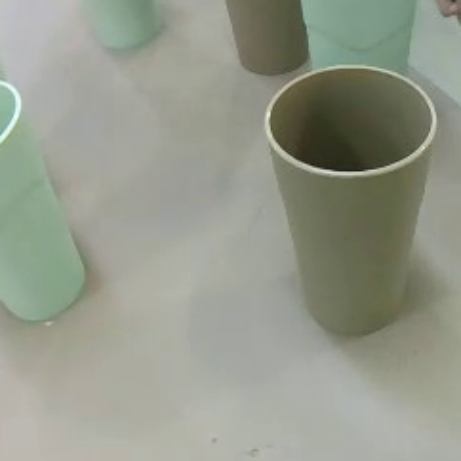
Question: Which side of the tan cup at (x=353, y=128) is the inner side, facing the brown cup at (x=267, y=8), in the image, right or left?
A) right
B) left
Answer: B)

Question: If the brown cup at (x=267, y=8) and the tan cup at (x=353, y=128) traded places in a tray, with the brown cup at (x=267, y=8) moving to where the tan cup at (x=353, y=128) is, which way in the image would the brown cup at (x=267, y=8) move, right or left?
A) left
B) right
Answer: B)

